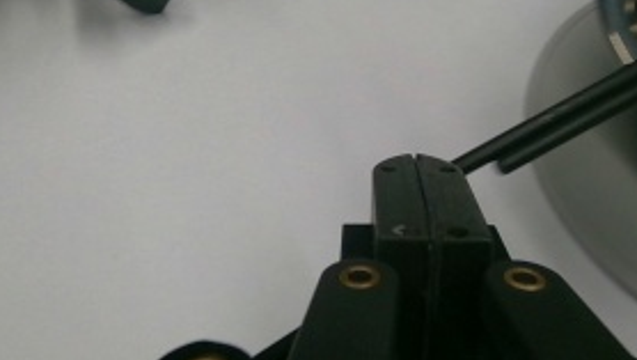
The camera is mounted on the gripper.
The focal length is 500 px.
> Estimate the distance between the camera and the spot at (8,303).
approx. 175 mm
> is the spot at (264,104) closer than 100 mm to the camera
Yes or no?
no
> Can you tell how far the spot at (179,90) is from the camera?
approx. 212 mm
